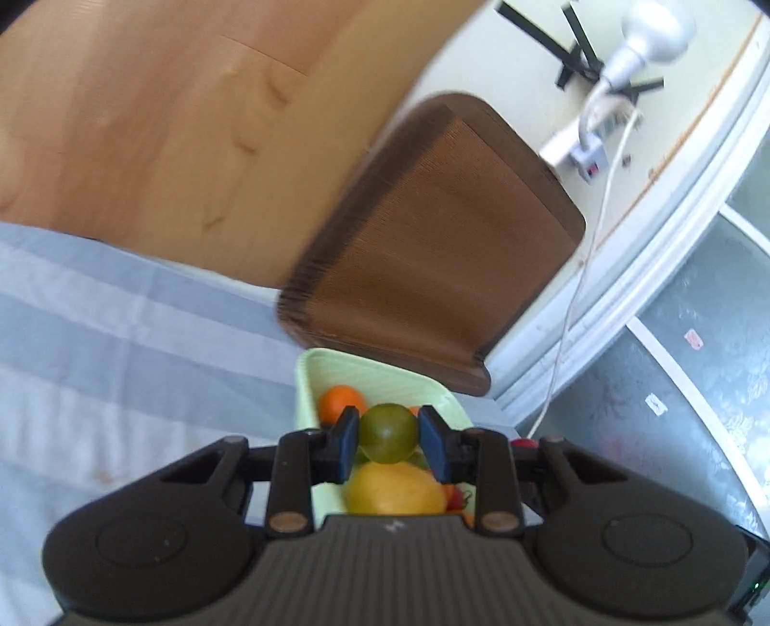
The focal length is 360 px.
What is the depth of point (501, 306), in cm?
54.2
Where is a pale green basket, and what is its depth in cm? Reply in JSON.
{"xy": [322, 368], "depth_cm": 27.1}
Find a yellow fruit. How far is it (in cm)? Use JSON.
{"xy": [378, 488], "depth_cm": 19.8}
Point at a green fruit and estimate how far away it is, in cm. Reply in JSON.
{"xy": [389, 436], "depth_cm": 14.4}
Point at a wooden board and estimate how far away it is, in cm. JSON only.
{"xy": [153, 131], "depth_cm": 22.2}
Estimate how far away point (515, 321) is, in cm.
59.1
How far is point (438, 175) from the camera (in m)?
0.34
